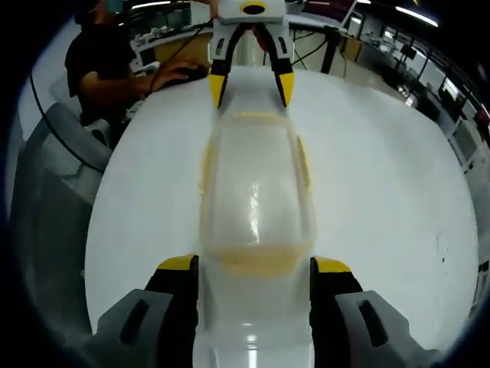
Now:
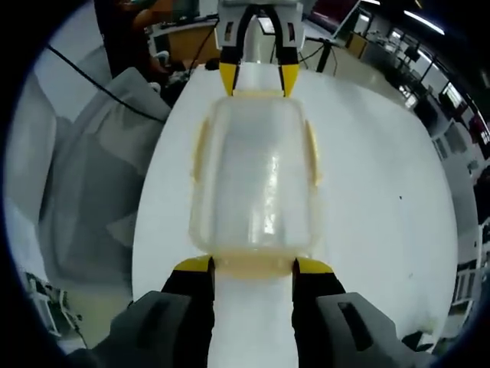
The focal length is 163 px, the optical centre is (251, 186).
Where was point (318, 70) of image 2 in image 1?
[322, 70]
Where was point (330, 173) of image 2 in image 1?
[364, 272]
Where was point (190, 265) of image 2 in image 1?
on the gripper
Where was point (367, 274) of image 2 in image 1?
out of view
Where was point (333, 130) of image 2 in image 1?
[368, 175]
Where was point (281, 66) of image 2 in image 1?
moved
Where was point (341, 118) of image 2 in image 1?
[375, 146]
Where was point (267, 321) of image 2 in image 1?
out of view
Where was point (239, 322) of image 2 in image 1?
out of view
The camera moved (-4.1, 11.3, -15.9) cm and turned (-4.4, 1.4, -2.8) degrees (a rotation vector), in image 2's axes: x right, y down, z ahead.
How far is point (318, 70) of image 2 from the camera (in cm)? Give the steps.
Same point in image 1: (322, 70)
Lens distortion: too large to triangulate
Depth ≈ 63.8 cm
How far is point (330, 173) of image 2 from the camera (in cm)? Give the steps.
Same point in image 1: (364, 272)
Lens distortion: too large to triangulate
Depth ≈ 29.3 cm
